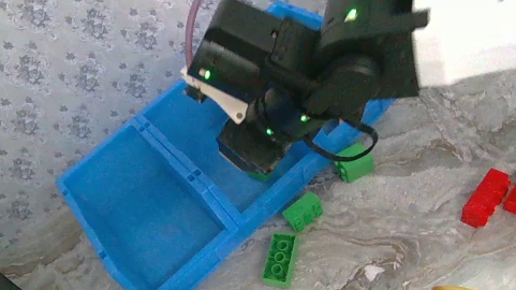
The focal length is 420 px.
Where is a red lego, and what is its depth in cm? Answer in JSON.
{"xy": [495, 185], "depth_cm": 46.7}
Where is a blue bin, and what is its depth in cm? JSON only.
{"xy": [163, 207], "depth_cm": 65.8}
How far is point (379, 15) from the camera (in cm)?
25.1
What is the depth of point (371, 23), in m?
0.251
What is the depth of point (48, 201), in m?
0.751
